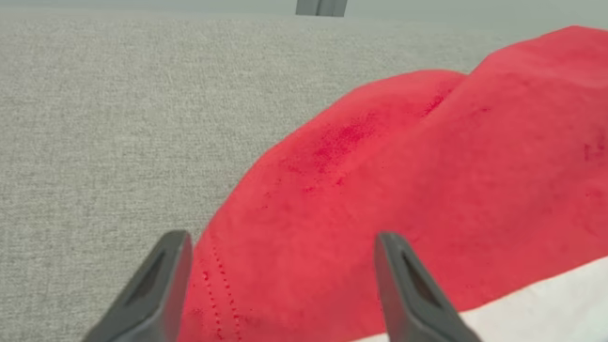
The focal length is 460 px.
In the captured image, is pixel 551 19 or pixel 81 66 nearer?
pixel 81 66

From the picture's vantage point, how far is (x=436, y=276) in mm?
158

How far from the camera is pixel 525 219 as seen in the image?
17.3cm

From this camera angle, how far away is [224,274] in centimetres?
13.9

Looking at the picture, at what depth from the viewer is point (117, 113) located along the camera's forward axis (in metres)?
0.23

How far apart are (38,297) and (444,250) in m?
0.14

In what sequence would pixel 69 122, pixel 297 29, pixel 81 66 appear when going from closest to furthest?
1. pixel 69 122
2. pixel 81 66
3. pixel 297 29

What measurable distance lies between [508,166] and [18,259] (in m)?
0.19

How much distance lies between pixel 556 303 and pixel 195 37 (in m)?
0.27

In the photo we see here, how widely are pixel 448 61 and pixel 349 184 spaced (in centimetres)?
21.0

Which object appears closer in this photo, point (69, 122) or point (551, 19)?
point (69, 122)

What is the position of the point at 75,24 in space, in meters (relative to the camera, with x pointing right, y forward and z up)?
(-0.156, 0.311, 0.100)

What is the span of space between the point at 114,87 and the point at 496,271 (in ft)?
0.68

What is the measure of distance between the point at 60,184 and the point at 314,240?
0.12 m

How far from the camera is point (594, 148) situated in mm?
192

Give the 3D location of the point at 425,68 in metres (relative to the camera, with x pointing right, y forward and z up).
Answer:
(0.080, 0.323, 0.068)

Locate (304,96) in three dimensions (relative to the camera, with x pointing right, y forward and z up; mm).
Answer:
(0, 270, 42)

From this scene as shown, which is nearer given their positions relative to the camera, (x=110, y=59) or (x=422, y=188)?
(x=422, y=188)

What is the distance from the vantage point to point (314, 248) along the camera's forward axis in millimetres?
147

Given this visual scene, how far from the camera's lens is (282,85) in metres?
0.28

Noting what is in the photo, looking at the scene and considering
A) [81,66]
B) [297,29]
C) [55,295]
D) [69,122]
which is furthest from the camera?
[297,29]

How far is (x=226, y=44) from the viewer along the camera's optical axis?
314 millimetres

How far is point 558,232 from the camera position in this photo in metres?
0.17
